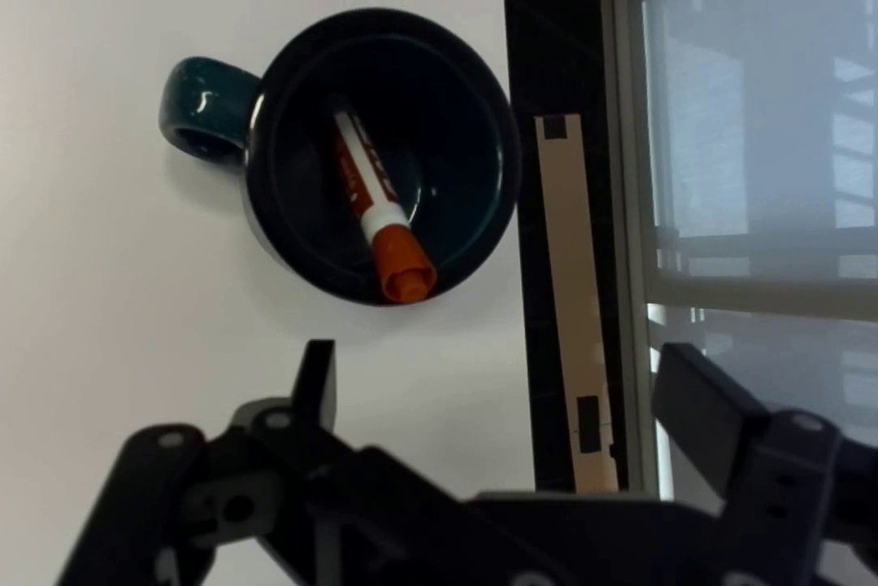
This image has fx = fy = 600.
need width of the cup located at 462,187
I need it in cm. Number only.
10.5
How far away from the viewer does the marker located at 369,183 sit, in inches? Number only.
9.1
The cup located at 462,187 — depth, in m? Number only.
0.262
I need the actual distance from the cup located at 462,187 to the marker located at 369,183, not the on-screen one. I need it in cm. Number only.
5.0
